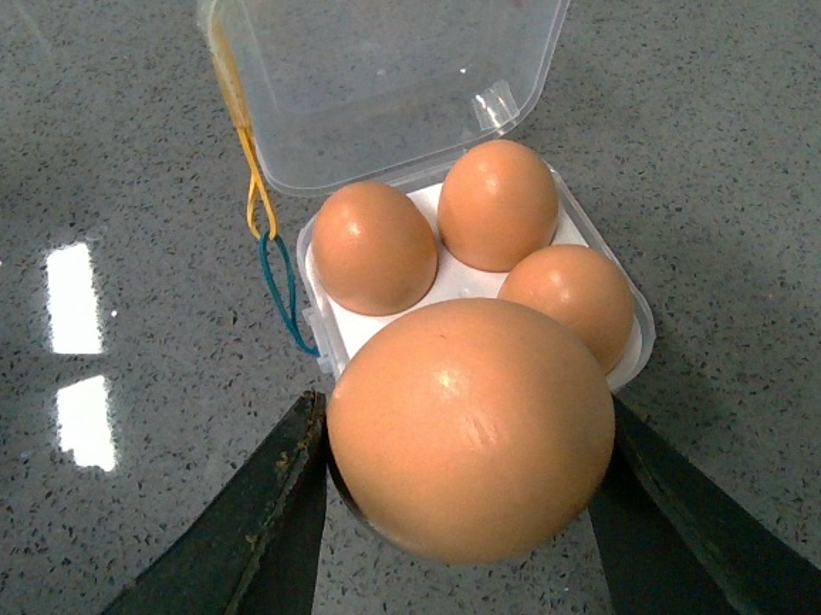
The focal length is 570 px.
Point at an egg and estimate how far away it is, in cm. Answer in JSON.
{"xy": [470, 431], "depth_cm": 7.3}
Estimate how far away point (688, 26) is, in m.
0.309
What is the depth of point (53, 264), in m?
0.250
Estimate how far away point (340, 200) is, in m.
0.179
